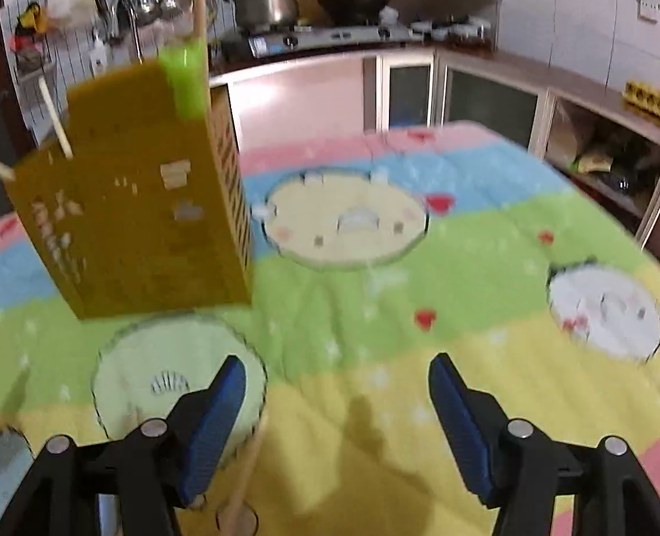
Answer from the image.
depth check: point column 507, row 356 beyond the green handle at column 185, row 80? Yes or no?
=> Yes
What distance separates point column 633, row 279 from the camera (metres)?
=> 0.199 metres
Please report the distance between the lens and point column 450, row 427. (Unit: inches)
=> 3.6 inches
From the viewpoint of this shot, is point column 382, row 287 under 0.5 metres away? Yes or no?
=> Yes
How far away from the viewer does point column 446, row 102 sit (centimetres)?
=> 137.5 centimetres
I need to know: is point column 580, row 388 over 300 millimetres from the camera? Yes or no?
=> No
